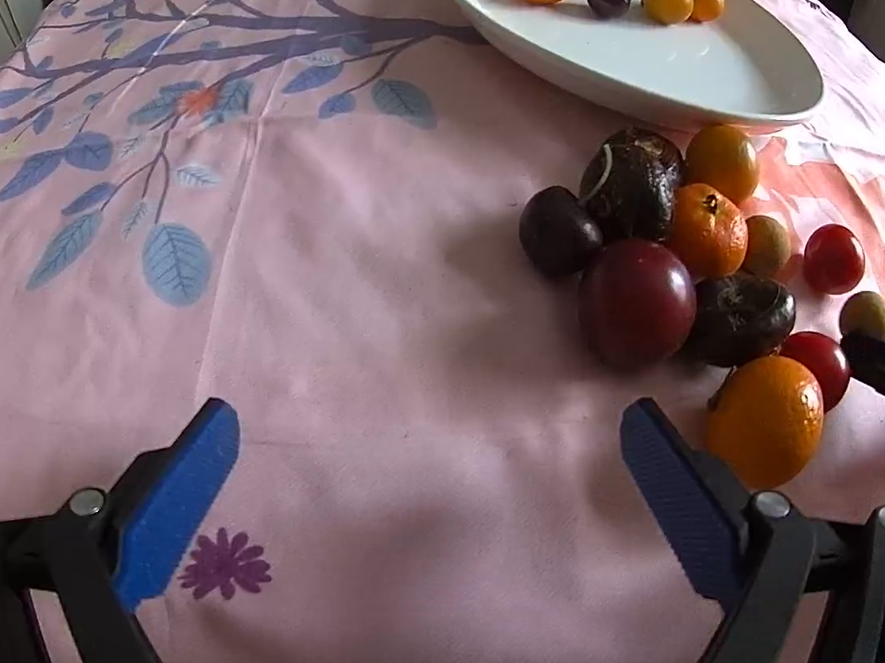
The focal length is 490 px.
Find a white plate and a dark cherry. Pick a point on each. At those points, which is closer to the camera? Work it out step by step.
White plate: at (739, 69), depth: about 26.0 cm
Dark cherry: at (562, 238), depth: about 15.7 cm
Depths: 15.7 < 26.0
Closer: dark cherry
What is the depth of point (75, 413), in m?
0.131
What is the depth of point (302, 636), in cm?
9.8
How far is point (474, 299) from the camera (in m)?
0.165
